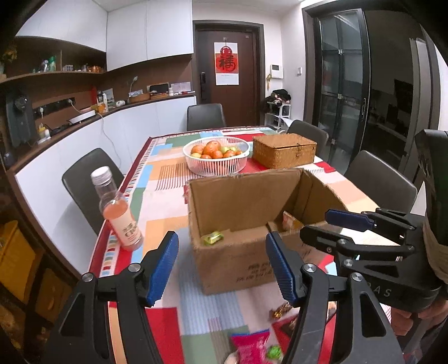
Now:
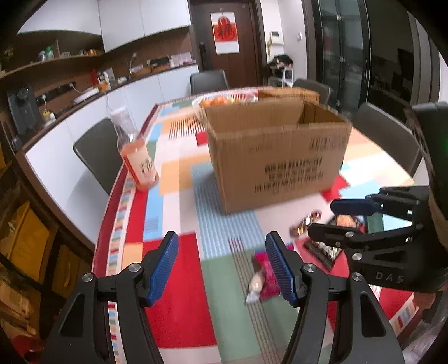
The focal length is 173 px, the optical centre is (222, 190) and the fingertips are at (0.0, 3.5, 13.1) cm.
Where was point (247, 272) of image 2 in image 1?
[223, 350]
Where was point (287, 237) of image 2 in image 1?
[266, 321]
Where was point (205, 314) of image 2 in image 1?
out of view
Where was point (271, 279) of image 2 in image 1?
[245, 360]
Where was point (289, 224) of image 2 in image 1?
[269, 306]
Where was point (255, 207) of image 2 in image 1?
[237, 289]
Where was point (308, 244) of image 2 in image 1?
[285, 327]
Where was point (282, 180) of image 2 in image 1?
[266, 271]
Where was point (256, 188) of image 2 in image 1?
[238, 279]
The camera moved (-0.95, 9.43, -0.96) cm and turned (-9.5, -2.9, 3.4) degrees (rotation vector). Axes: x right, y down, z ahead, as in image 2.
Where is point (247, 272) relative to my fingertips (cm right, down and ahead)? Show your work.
In image 1: (223, 350)
Lens distortion: too large to triangulate
Estimated depth ≈ 22.5 cm
Right of the camera ≈ 3.6 cm
Down from the camera ≈ 11.7 cm
From the fingertips = (right, down, depth) - fingertips = (3.6, 11.7, 22.5) - (0.0, 3.5, 13.1) = (3.6, 8.2, 9.4) cm
Is that point where the fingertips would close? no
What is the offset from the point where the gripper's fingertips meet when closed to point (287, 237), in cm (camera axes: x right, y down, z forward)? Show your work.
In image 1: (266, 321)
Lens distortion: too large to triangulate
Estimated depth ≈ 25.6 cm
Right of the camera ≈ 10.6 cm
Down from the camera ≈ 7.5 cm
From the fingertips = (right, down, depth) - fingertips = (10.6, 7.5, 25.6) - (0.0, 3.5, 13.1) = (10.6, 4.0, 12.5) cm
Is that point where the fingertips would close? no
